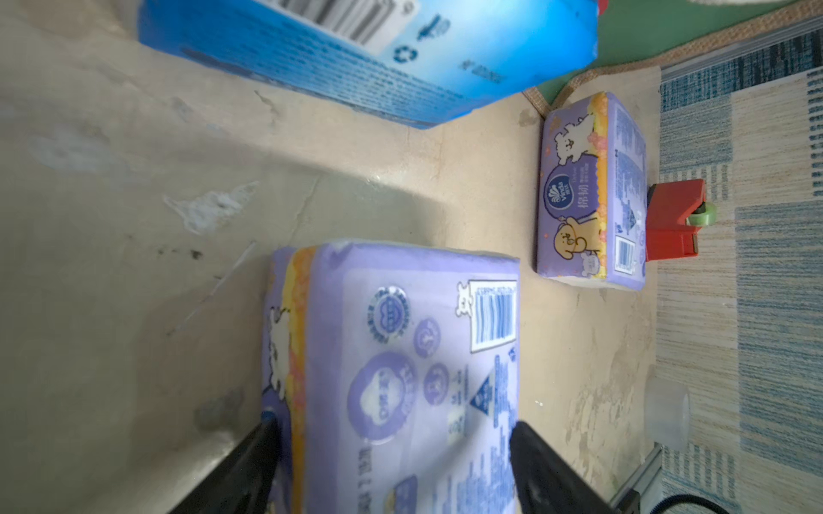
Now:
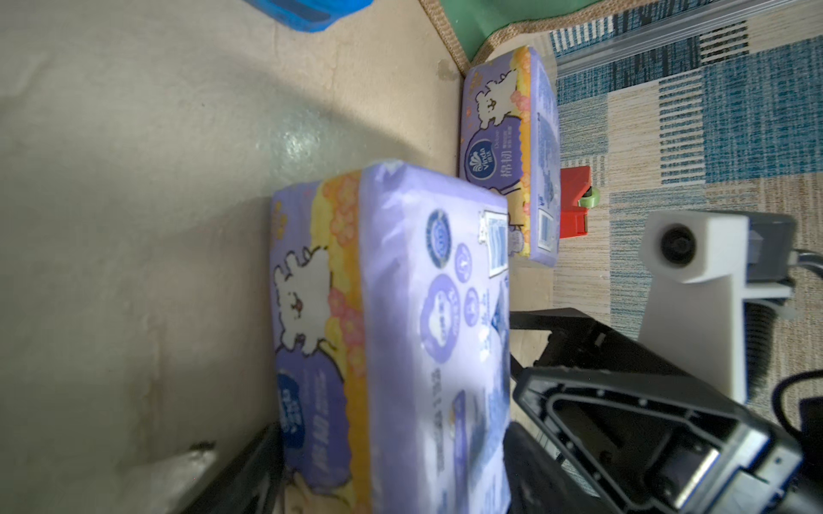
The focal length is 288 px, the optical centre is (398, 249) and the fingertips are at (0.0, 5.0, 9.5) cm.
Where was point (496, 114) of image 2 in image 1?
[573, 152]
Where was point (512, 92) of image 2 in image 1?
[589, 133]
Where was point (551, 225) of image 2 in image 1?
[632, 249]
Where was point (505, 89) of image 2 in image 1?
[582, 131]
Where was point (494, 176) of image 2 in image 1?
[572, 207]
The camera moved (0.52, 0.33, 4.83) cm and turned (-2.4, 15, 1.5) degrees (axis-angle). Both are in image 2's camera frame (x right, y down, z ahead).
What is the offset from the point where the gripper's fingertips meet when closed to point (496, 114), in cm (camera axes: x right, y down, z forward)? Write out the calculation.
Match in image 1: (573, 152)
Lens distortion: small
Corrected for the turn = (573, 152) rotated by (2.4, -15, -1.5) degrees = (481, 147)
Parallax in y = 147 - 114 = 33 px
Pixels from centre = 147 - 249 = -102 px
Depth = (focal length * move down - pixels from centre * move ahead) / parallax = (288 * 0.33 - (-102) * 4.83) / 33 = (95.04 - (-492.66)) / 33 = 587.7 / 33 = 17.8 cm
Right of the camera ~ 6.1 cm
Down from the camera ~ -7.9 cm
From the fingertips = (right, down, depth) - fingertips = (6.1, -7.9, 17.8) - (0.0, 5.0, 9.5) = (6.1, -12.9, 8.3) cm
Between the fingers? no
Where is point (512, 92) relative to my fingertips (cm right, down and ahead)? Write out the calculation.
Match in image 1: (589, 133)
Lens distortion: small
Corrected for the turn = (589, 133) rotated by (2.4, -15, -1.5) degrees = (494, 130)
Parallax in y = 130 - 92 = 38 px
Pixels from centre = 130 - 249 = -119 px
Depth = (focal length * move down - pixels from centre * move ahead) / parallax = (288 * 0.33 - (-119) * 4.83) / 38 = (95.04 - (-574.77)) / 38 = 669.81 / 38 = 17.6 cm
Right of the camera ~ 7.0 cm
Down from the camera ~ -9.0 cm
From the fingertips = (right, down, depth) - fingertips = (7.0, -9.0, 17.6) - (0.0, 5.0, 9.5) = (7.0, -14.0, 8.1) cm
Between the fingers? no
